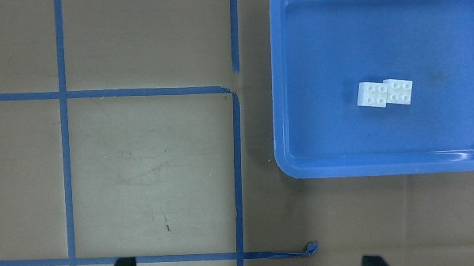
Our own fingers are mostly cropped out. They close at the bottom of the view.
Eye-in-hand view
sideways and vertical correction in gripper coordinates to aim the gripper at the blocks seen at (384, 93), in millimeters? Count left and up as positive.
-207, 69
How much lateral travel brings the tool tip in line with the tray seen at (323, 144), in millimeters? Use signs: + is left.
-131
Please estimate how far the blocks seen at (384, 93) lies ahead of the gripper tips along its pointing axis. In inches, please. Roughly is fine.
13
